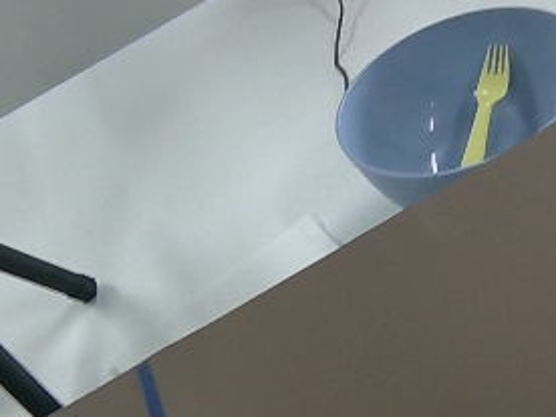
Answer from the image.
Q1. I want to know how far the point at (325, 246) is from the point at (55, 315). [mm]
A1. About 267 millimeters apart.

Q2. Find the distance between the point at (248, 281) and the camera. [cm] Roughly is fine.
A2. Around 80 centimeters.

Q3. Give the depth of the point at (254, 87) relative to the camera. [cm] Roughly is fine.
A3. Close to 101 centimeters.

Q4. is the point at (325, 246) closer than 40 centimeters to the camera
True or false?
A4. false

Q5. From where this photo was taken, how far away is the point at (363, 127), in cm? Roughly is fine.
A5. It's 73 centimeters away.

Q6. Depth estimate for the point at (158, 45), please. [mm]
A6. I'd say 1185 millimeters.

